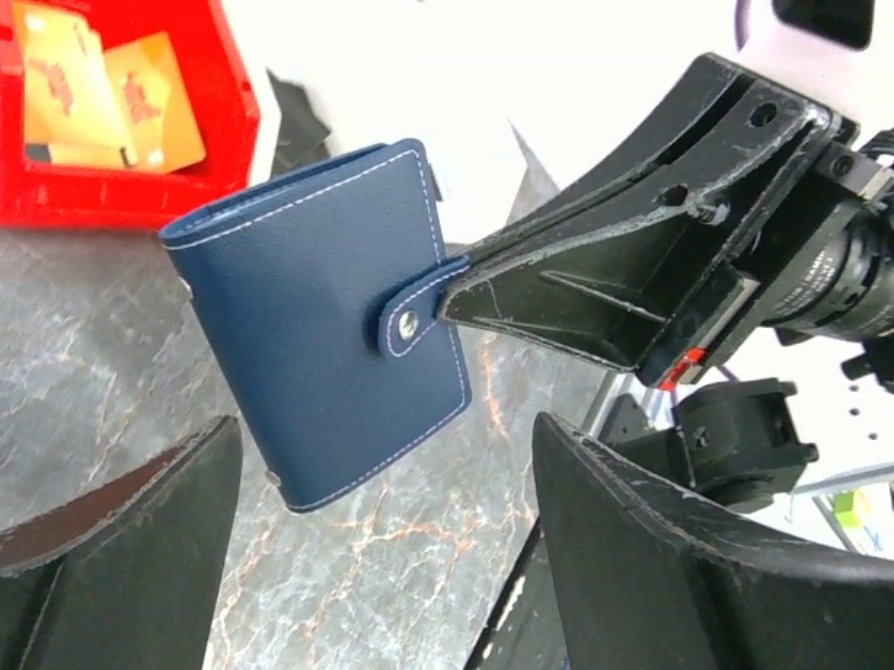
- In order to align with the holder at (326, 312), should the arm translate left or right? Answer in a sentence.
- The holder lies to the gripper's left.
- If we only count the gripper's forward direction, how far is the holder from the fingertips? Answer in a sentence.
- The approach depth from the fingertips to the holder is about 4.4cm.
